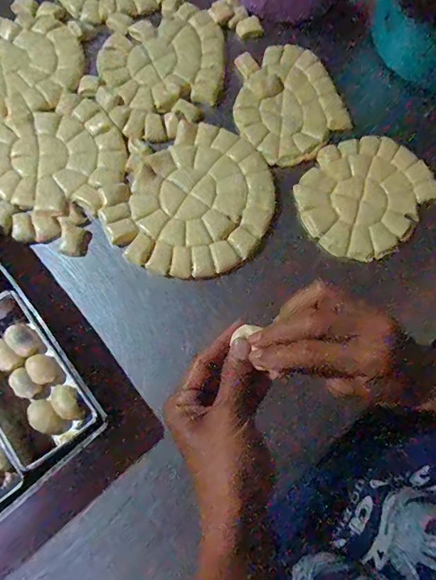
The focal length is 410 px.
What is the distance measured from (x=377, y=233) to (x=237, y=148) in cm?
24.1

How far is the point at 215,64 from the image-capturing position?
667 mm

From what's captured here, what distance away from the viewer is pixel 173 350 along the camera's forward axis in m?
0.531

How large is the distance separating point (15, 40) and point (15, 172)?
0.240 m

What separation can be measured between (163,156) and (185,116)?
0.075 meters

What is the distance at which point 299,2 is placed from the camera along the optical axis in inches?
26.63

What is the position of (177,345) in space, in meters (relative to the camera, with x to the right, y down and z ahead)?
(-0.053, 0.073, 0.533)

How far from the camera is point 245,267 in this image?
0.565m

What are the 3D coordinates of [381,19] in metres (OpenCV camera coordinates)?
(0.246, -0.406, 0.623)

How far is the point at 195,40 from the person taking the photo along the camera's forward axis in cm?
67.9

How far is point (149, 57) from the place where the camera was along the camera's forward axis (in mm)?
664

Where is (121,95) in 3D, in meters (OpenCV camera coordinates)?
(-0.148, -0.299, 0.640)

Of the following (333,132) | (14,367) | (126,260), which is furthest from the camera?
(333,132)

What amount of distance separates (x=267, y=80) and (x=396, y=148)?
226 millimetres

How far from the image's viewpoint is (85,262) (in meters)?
0.570

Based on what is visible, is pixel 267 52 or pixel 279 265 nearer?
pixel 279 265

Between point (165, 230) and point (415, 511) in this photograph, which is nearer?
point (415, 511)

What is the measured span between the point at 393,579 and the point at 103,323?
1.374 ft

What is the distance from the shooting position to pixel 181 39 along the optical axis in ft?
2.223

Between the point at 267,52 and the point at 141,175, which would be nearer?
the point at 141,175

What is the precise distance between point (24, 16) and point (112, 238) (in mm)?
425

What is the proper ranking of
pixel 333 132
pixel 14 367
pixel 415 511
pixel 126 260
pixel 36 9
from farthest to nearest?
pixel 36 9 > pixel 333 132 > pixel 126 260 > pixel 14 367 > pixel 415 511

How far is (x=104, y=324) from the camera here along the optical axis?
54.5cm
